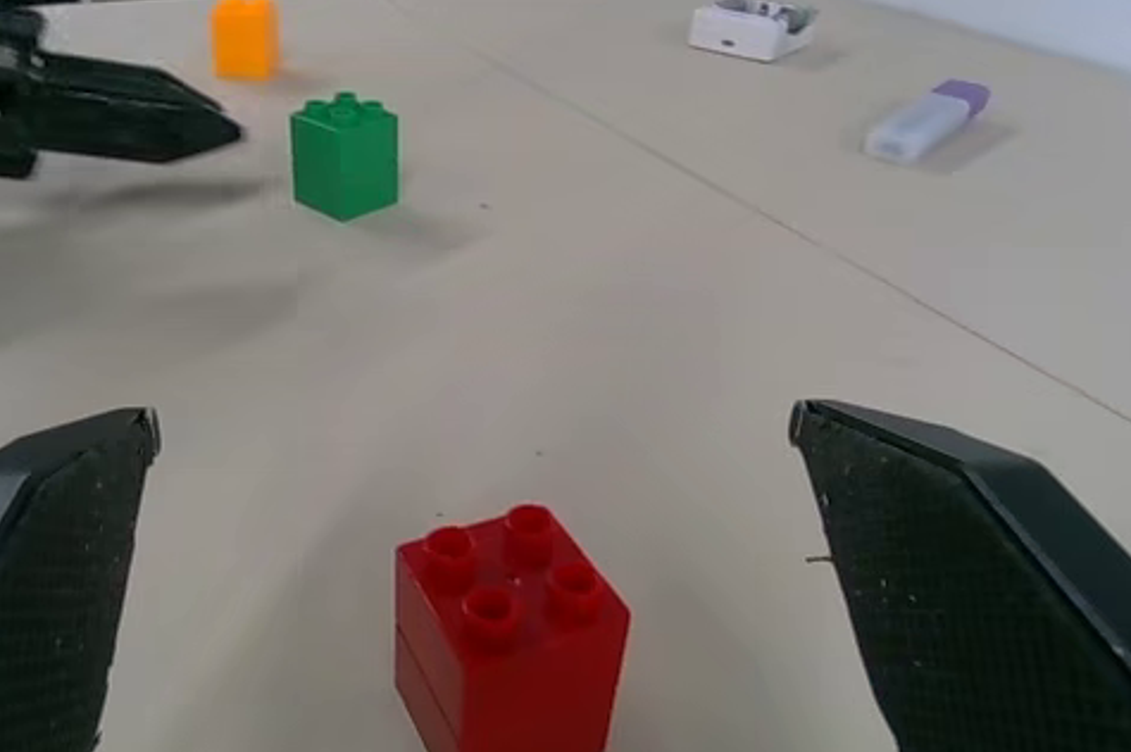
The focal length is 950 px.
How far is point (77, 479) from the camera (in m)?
0.081
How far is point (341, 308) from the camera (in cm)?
32.3
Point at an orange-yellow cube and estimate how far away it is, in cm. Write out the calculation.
Location: (246, 22)
Endpoints: (213, 36), (277, 36)
Size in pixels = 277 - 213 = 64 px
Actual size ≈ 3.6 cm
Distance = focal length · actual size / size in pixels = 950 · 3.6 / 64 = 53.4 cm
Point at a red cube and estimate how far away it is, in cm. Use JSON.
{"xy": [510, 624], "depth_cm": 15.3}
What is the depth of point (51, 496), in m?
0.076
